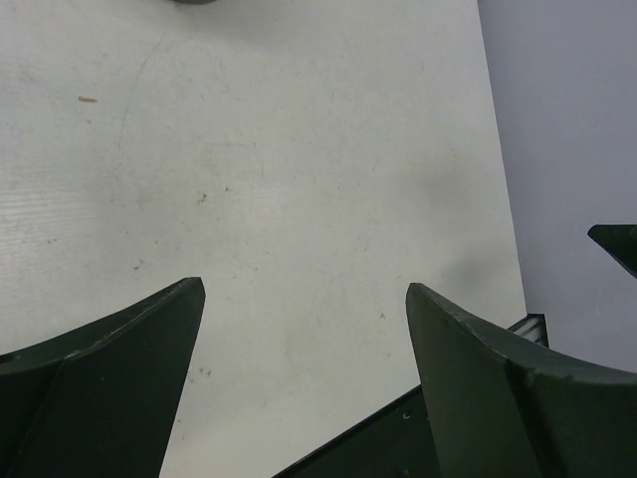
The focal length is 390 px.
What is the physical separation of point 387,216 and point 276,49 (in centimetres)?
23.8

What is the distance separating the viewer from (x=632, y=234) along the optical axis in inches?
15.14

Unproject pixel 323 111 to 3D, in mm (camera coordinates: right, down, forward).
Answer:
(9, -153, 453)

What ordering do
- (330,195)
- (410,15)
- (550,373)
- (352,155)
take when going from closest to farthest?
(550,373), (330,195), (352,155), (410,15)

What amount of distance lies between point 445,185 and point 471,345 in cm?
55.6

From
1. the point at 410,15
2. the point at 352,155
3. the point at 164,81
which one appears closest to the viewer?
the point at 164,81

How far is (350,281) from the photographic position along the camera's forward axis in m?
0.454

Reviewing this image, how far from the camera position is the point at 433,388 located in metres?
0.117

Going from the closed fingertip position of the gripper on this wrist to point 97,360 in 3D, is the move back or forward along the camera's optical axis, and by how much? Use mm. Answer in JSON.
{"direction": "back", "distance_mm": 72}

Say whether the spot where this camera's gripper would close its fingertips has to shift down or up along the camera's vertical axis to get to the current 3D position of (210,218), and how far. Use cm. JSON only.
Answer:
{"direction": "up", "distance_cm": 3.9}

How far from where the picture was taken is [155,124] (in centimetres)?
32.4

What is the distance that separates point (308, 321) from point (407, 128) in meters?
0.317

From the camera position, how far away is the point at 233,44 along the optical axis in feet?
1.249

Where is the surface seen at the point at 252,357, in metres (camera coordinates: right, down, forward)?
(-0.059, 0.105, 0.362)

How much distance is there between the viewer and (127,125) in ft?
1.014

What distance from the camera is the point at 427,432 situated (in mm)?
519

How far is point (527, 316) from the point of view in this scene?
0.791 m

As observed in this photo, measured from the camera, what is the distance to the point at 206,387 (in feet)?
1.086

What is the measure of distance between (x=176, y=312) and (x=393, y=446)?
0.441 m

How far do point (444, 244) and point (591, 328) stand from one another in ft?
1.273

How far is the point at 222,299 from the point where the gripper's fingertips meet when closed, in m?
0.216

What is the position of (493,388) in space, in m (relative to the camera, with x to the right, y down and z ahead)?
(0.036, 0.029, 0.078)

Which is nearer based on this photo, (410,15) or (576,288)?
(410,15)

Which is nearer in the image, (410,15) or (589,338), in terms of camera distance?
(410,15)

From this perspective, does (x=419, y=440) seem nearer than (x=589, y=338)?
Yes

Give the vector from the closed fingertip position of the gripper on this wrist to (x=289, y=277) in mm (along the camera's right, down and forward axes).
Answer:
(-23, 17, 249)

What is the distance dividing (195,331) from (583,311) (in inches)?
32.07
